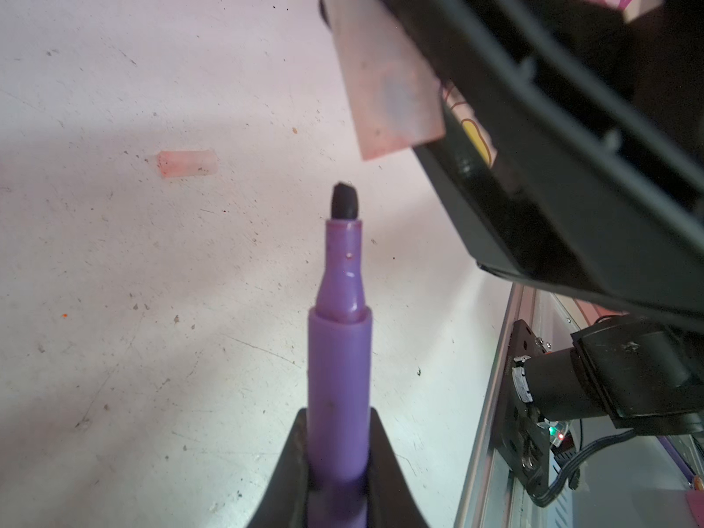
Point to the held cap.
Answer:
[387,92]

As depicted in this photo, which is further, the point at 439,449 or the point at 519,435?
the point at 519,435

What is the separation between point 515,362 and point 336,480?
13.84 inches

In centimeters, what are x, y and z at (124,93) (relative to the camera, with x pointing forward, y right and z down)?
(19.6, -16.1, -11.2)

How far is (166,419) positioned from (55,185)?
0.130 m

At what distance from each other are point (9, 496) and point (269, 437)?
10.1 cm

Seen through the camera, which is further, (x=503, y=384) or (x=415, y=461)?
(x=503, y=384)

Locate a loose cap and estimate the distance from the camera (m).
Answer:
(186,163), 0.191 m

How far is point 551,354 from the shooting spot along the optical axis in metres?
0.329

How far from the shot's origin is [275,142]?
27.6cm

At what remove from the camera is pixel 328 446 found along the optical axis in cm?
6.3

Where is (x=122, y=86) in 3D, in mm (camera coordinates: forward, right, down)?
(198, -164, -119)

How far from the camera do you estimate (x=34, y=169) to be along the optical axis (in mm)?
144

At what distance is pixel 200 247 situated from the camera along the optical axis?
0.605 ft

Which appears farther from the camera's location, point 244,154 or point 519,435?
point 519,435

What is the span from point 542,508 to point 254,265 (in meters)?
0.330

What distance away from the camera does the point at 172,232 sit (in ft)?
0.581

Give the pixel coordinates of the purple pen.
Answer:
(340, 366)

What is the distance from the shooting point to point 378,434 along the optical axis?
0.072 metres

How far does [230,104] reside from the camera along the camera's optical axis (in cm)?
25.9
